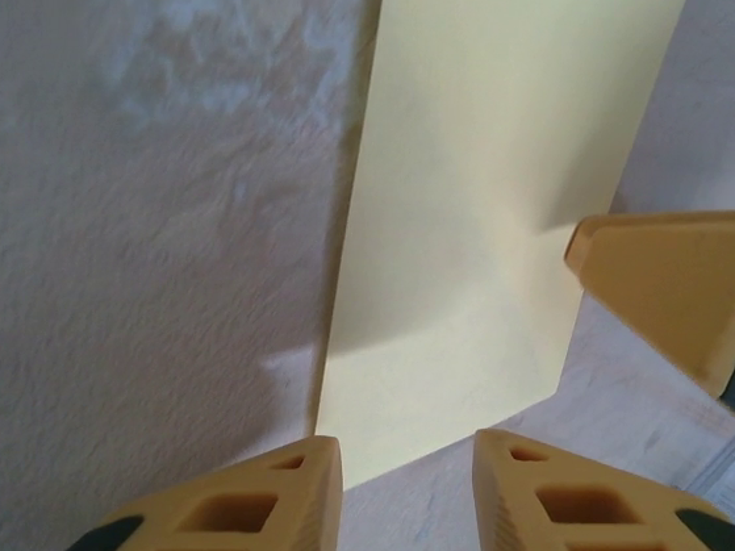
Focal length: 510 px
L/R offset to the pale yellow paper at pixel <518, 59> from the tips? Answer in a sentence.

Measured left/right from the fingertips, the pale yellow paper at pixel <518, 59> sits 2.4 centimetres to the right.

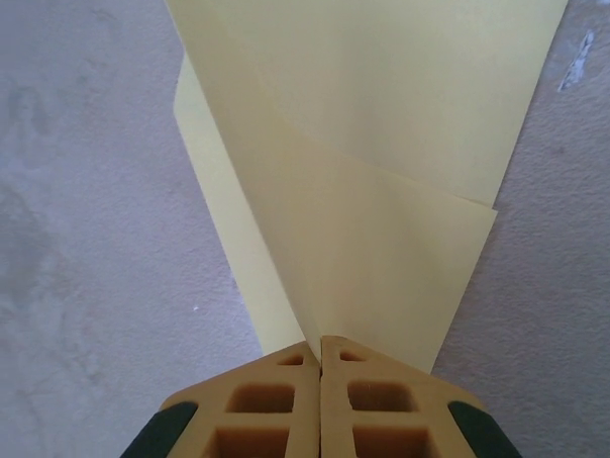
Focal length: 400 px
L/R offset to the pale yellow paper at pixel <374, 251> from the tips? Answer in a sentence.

Measured left/right from the fingertips, the pale yellow paper at pixel <374, 251> sits 1.2 centimetres to the right.

